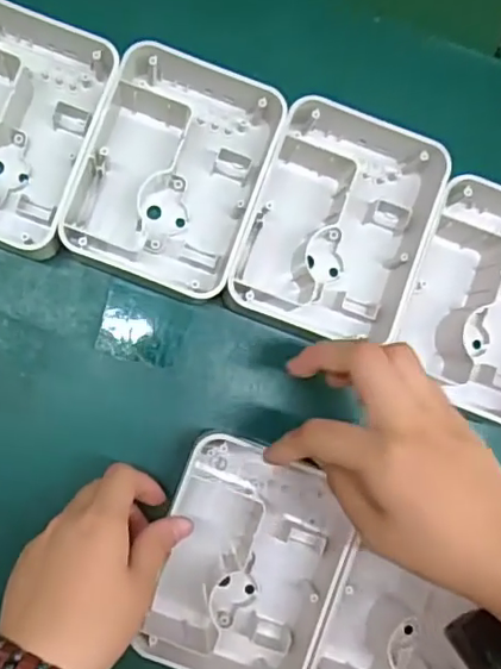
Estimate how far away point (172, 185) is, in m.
0.380
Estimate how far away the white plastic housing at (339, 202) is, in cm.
40.0
